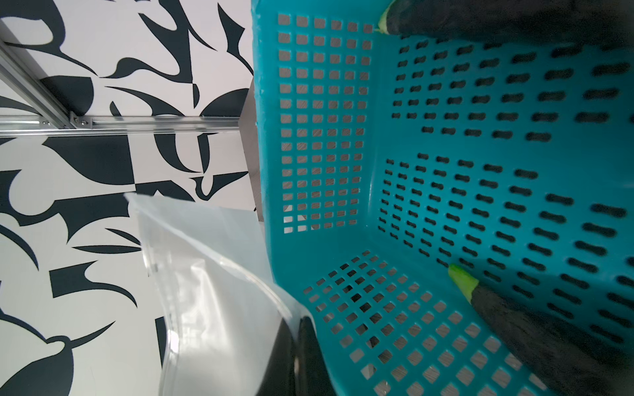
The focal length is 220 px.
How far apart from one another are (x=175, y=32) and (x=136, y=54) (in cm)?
9.4

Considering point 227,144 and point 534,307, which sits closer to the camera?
point 534,307

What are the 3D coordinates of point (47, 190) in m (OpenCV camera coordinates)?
(-0.591, -0.020, 0.507)

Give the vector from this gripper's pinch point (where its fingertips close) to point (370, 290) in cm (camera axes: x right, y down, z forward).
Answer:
(5.4, 2.0, 9.2)

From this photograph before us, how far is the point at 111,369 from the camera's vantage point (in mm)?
503

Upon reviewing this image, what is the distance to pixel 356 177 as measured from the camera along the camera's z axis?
217 millimetres

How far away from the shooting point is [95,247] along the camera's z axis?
20.77 inches

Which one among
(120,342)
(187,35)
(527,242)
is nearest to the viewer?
(527,242)

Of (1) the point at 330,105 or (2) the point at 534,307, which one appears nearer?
(2) the point at 534,307

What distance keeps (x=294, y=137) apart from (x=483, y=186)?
138 mm

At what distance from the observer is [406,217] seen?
19.4 cm

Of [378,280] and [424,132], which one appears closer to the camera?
[424,132]

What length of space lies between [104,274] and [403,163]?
0.682 meters

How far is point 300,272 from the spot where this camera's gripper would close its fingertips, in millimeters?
118

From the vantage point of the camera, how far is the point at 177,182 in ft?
2.033

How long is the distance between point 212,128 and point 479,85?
0.670 metres

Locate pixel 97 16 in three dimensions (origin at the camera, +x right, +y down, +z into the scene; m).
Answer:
(-0.313, -0.259, 0.335)

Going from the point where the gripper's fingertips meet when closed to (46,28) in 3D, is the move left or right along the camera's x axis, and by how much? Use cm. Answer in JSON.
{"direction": "left", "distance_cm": 39.1}

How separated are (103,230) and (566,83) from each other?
2.494 feet

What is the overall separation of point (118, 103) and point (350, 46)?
1.937ft

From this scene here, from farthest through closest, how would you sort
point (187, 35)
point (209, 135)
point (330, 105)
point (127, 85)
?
point (209, 135) → point (127, 85) → point (187, 35) → point (330, 105)

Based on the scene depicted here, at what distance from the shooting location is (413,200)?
185mm

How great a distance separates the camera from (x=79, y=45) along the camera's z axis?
0.370 meters

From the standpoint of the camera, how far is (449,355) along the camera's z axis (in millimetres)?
135

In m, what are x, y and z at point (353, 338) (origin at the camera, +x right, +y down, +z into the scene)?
(0.034, 0.090, 0.154)

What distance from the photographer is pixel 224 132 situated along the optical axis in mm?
692

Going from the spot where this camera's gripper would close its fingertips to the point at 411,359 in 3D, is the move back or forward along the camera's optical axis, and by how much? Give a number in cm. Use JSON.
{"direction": "forward", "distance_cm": 4.2}
